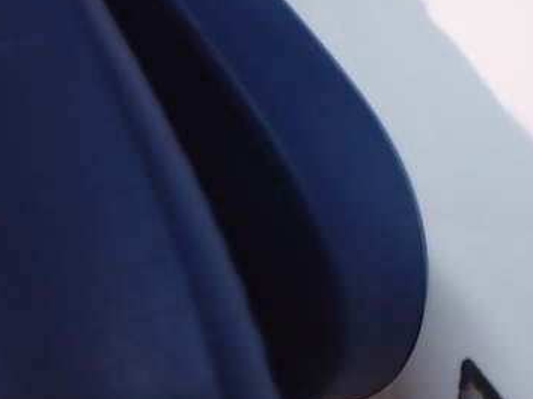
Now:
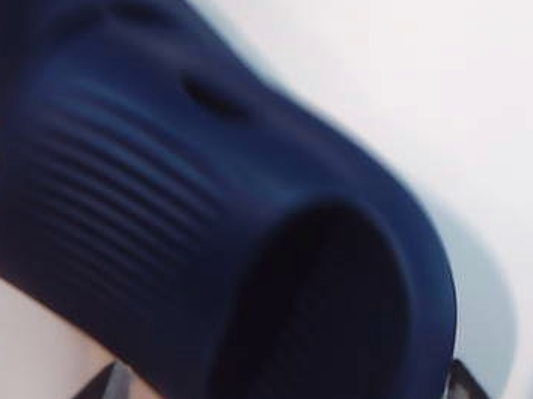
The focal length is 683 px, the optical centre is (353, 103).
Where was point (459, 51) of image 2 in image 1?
out of view
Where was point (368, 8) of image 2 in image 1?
out of view
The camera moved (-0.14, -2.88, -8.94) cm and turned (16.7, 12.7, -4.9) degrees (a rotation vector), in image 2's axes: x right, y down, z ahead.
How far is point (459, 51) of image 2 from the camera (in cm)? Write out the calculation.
Same point in image 1: out of view, so can't triangulate
Depth: about 34.9 cm
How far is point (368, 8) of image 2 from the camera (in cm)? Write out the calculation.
Same point in image 1: out of view, so can't triangulate
Depth: about 39.4 cm
